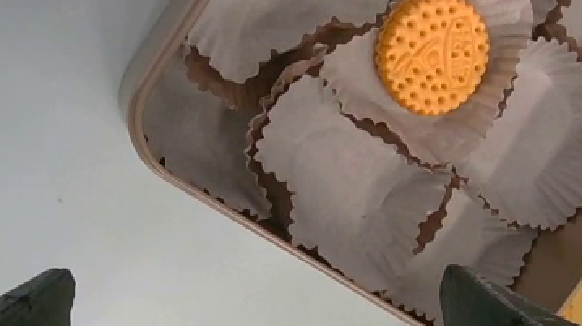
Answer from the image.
<question>The gripper needs to line up with the tan round at pixel (x=432, y=42); what side-to-side move does that take?</question>
<answer>Right 6.9 cm.</answer>
<question>How far past the fingertips, in the pointing direction, is the tan round at pixel (x=432, y=42)?</question>
<answer>12.7 cm.</answer>
